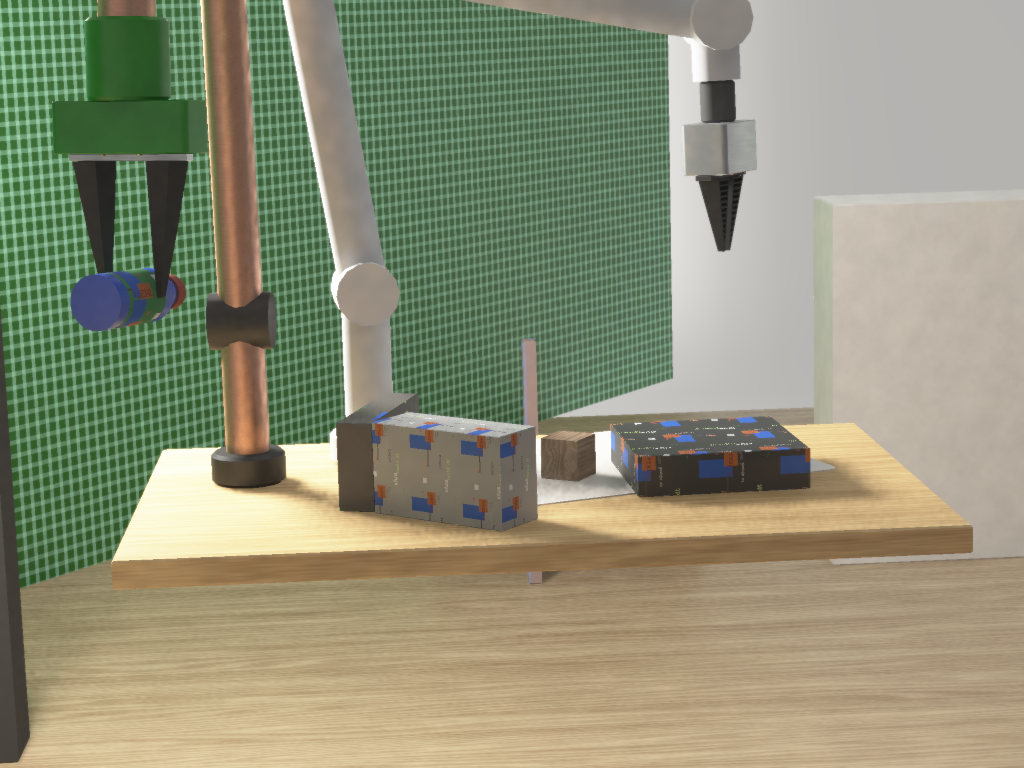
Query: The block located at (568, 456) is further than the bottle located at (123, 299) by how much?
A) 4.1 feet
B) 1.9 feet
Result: B) 1.9 feet
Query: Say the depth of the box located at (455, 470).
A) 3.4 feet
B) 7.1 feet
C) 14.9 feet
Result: B) 7.1 feet
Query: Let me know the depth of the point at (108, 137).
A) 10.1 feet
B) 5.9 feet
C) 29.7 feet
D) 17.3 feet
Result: B) 5.9 feet
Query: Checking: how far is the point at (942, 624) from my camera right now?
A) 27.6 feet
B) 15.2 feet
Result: B) 15.2 feet
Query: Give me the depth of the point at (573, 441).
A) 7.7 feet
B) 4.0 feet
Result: A) 7.7 feet
